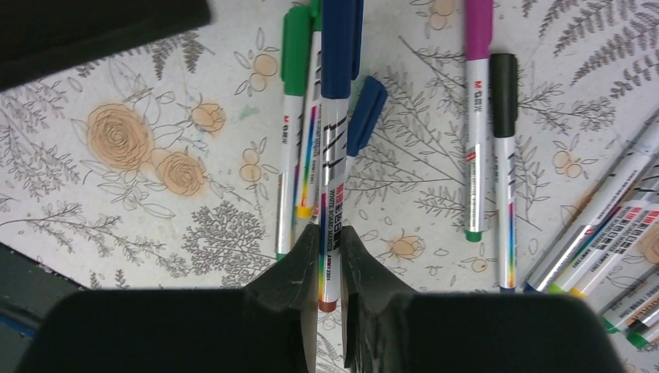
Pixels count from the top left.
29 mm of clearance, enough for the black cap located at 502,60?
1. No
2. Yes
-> 2. Yes
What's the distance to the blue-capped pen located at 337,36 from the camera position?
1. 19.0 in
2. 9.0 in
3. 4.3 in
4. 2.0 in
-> 3. 4.3 in
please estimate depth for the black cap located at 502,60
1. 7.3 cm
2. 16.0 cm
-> 2. 16.0 cm
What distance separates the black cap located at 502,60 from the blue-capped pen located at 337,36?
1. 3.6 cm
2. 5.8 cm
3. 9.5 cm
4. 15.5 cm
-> 3. 9.5 cm
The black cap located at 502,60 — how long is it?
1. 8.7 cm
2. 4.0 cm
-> 2. 4.0 cm
